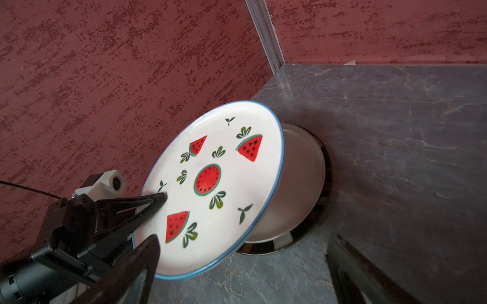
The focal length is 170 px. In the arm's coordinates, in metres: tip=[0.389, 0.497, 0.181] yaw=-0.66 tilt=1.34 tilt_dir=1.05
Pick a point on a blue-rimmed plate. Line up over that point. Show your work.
Blue-rimmed plate: at (215, 171)
Spot straight below the gripper: (310, 296)
Gap right in the picture ≈ -0.051 m
Gap up in the picture ≈ 0.097 m
Picture right, in the arm's axes = (cos(yaw), sin(yaw)) = (cos(-0.66), sin(-0.66)) = (0.790, -0.613)
Picture up, in the arm's axes = (-sin(yaw), cos(yaw)) = (0.613, 0.790)
Move = gap right × picture right + gap up × picture up = -0.051 × (0.790, -0.613) + 0.097 × (0.613, 0.790) = (0.019, 0.108) m
Goal = tip + move = (0.389, 0.497) + (0.019, 0.108) = (0.408, 0.605) m
Distance to move = √(0.019² + 0.108²) = 0.110 m
Already lined up (within 0.02 m)? 0.110 ≥ 0.02, so no
